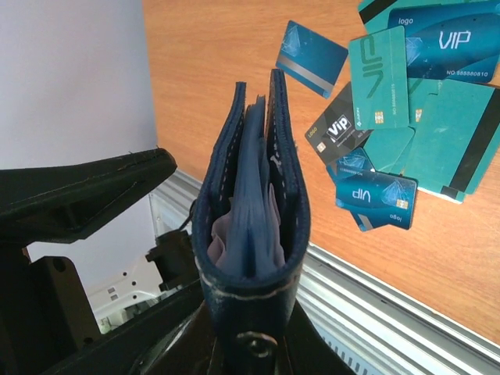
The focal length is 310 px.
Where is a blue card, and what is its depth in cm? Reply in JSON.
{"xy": [380, 197], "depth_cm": 31.8}
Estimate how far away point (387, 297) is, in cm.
35.6
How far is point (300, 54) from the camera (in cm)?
34.1
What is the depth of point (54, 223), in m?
0.135
